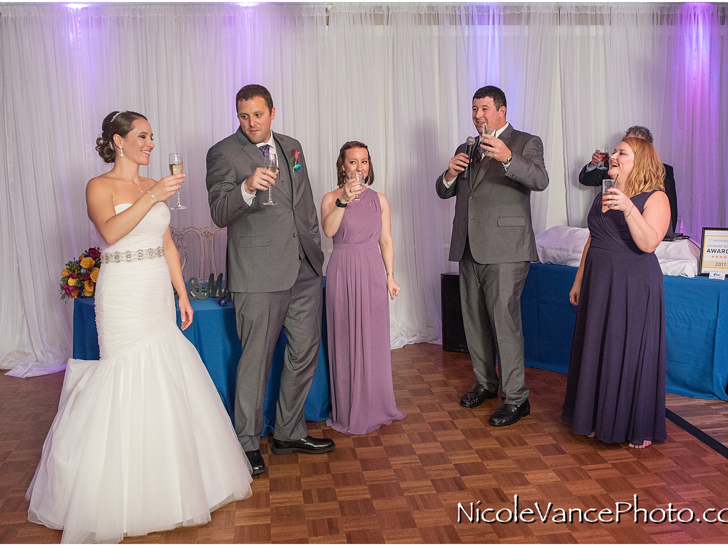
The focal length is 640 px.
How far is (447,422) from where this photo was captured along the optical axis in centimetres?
369

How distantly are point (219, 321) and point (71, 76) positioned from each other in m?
2.97

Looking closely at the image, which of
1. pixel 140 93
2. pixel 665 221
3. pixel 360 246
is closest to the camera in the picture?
pixel 665 221

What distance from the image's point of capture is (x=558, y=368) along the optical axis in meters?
4.64

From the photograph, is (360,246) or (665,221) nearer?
(665,221)

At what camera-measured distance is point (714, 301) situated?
3.88m

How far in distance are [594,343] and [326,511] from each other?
5.20ft

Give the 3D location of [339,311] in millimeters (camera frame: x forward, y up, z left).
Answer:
(3579, -218, 136)

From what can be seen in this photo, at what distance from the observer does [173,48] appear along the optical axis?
525 cm

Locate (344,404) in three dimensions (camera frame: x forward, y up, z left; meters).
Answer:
(3.62, -0.74, 0.11)

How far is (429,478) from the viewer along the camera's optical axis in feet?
9.73

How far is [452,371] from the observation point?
187 inches

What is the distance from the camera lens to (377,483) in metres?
2.94

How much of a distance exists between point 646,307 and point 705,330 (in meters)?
1.09

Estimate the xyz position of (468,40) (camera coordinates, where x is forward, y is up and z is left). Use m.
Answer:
(5.59, 2.04, -0.92)

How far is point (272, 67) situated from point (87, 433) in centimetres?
370

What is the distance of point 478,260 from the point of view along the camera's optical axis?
367cm

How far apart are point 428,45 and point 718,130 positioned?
283 centimetres

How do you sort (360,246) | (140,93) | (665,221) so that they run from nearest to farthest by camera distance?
(665,221)
(360,246)
(140,93)

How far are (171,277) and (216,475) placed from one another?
92cm

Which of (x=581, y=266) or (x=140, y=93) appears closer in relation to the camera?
(x=581, y=266)

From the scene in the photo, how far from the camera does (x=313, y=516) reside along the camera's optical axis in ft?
8.72

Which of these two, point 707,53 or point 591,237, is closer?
point 591,237
